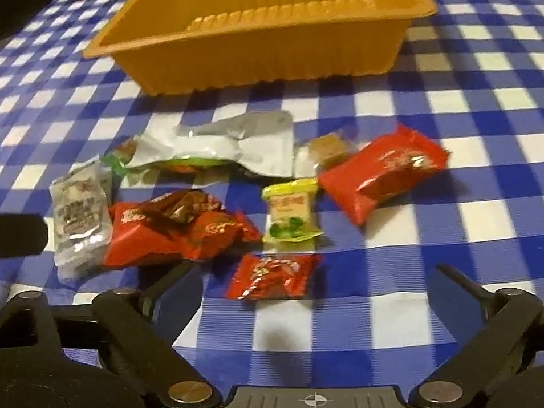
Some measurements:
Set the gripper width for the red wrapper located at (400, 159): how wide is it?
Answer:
3.3 centimeters
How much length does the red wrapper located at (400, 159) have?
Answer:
6.3 centimeters
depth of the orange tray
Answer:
29.6 centimeters
